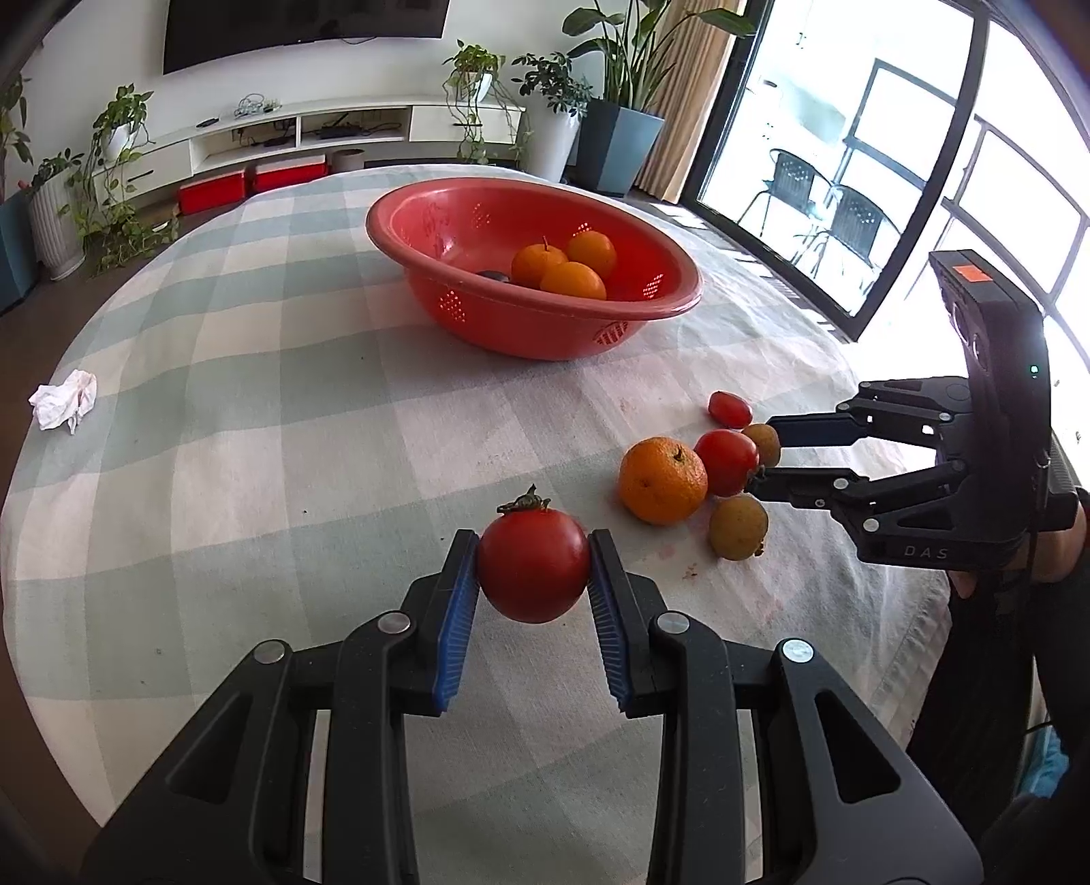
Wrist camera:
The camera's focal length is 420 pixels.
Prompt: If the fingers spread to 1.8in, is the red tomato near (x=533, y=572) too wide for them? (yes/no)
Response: no

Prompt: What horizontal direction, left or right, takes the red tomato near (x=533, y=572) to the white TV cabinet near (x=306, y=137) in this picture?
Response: left

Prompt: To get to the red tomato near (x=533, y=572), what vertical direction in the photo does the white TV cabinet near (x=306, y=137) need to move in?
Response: down

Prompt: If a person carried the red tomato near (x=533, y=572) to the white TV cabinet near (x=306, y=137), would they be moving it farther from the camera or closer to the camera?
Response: farther

